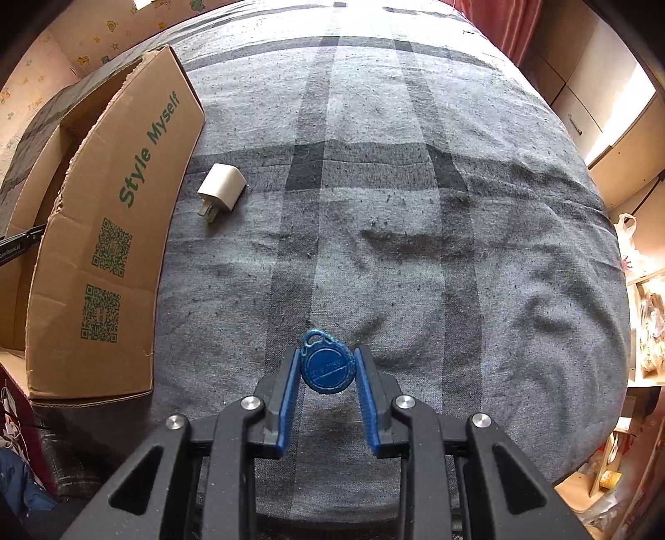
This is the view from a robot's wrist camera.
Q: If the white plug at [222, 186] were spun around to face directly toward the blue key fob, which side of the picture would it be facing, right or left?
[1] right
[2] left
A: 1
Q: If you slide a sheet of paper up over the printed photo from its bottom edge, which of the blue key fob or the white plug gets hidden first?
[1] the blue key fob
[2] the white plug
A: 1
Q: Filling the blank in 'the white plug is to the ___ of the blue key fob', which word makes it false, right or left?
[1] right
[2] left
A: 1
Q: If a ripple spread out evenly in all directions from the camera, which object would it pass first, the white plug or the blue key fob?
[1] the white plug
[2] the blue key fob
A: 2
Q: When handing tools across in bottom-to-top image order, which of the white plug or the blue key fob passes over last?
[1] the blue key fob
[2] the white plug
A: 2
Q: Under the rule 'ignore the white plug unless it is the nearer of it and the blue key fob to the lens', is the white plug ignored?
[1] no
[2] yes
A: 2
